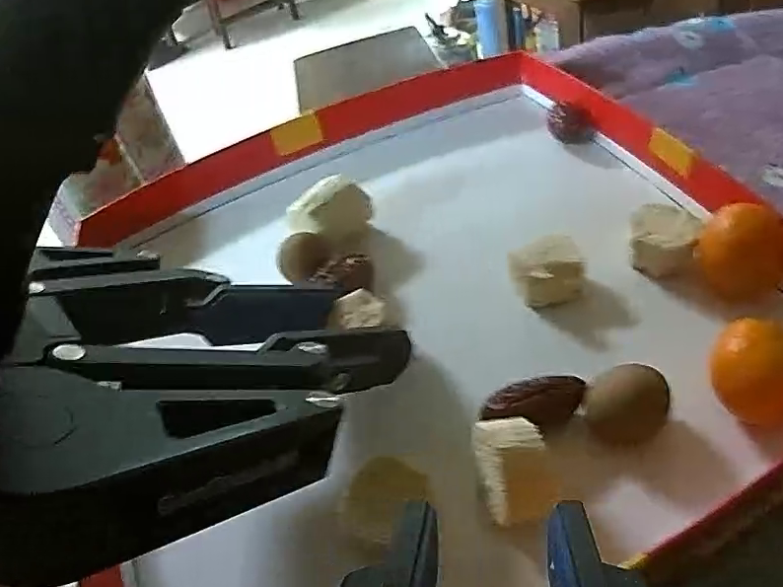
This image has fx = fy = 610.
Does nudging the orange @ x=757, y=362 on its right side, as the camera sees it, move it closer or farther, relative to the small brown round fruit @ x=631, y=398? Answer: closer
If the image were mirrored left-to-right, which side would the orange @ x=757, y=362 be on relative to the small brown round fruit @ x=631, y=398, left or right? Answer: left
